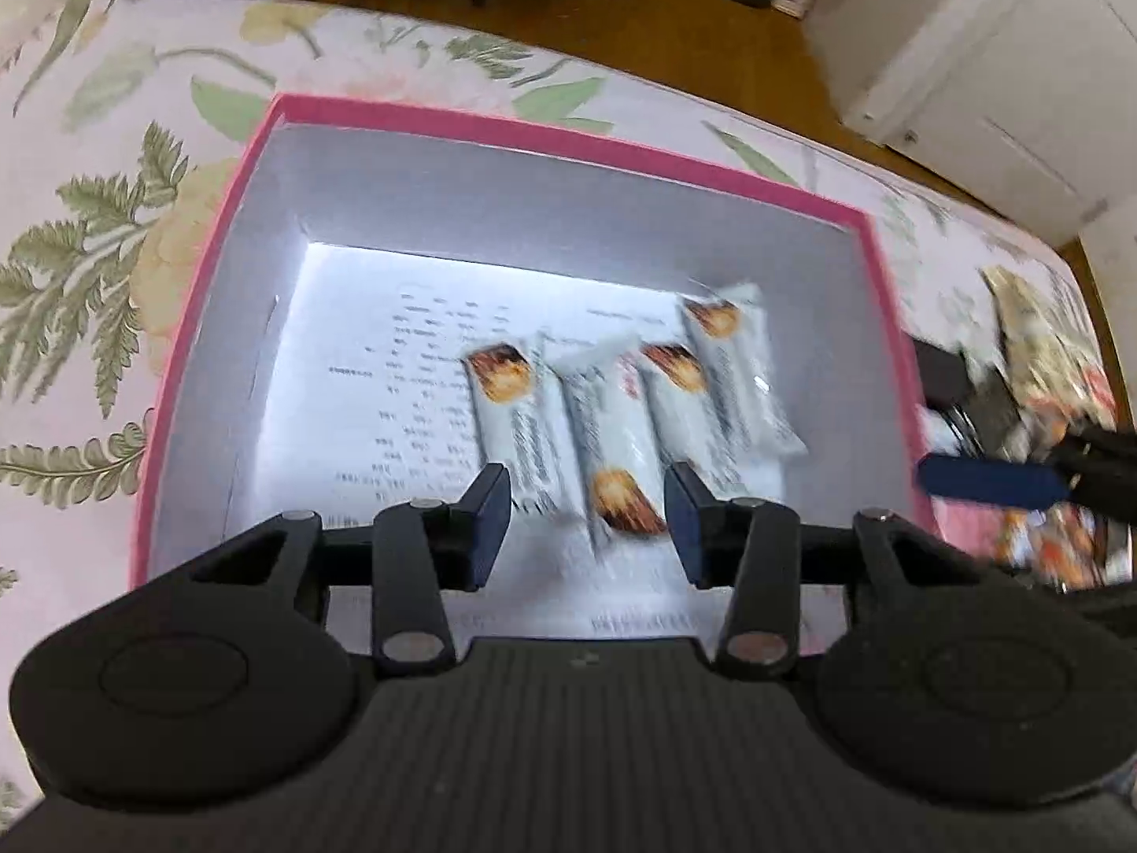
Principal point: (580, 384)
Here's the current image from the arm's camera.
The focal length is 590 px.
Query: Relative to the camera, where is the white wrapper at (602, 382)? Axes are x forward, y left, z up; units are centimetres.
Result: (28.5, -1.1, -2.0)
